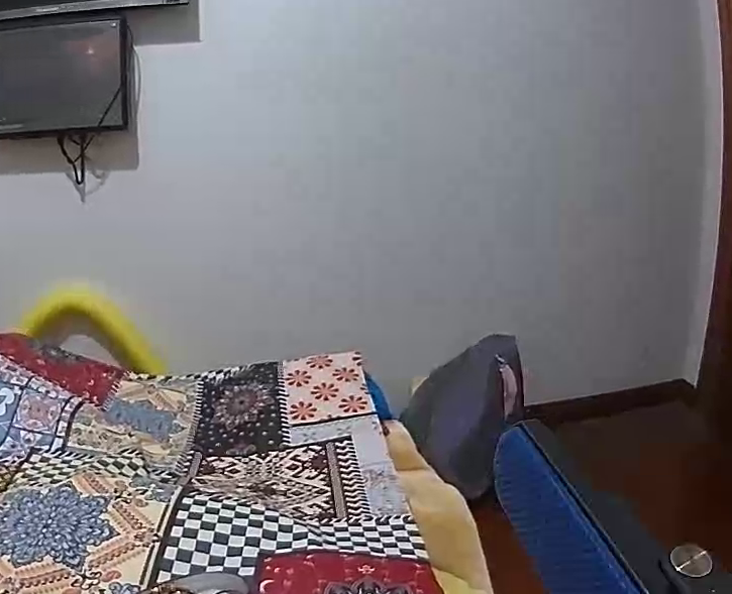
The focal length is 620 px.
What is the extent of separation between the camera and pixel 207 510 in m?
0.58

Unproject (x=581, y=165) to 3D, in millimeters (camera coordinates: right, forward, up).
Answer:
(678, 1822, 387)

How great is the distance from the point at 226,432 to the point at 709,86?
1.96m

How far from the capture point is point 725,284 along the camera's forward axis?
191.5cm

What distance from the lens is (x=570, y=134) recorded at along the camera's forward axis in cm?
178.7

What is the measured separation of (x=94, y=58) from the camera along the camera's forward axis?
1.34 m

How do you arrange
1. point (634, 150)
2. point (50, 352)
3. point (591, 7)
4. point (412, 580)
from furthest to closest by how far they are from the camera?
point (634, 150) → point (591, 7) → point (50, 352) → point (412, 580)

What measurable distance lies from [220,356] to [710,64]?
189.7 cm

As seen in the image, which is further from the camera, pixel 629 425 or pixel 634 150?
pixel 629 425

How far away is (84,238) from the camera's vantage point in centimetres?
151.3

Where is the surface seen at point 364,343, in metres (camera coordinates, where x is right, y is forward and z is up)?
(-0.002, 1.784, -0.132)

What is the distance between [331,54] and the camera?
5.091 feet

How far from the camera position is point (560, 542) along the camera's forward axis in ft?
0.34

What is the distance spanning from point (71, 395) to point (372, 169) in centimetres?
106.3

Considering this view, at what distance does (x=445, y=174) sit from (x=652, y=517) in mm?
1119

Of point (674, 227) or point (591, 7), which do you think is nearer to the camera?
point (591, 7)

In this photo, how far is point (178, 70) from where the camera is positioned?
4.803ft

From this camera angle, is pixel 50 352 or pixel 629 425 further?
pixel 629 425

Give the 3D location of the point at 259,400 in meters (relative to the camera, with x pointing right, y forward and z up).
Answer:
(-0.160, 0.944, -0.161)

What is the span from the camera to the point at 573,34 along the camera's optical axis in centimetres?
171.1

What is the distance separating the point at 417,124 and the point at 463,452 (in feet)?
2.87

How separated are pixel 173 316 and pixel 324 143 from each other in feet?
2.03

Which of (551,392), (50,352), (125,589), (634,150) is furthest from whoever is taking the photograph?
(551,392)
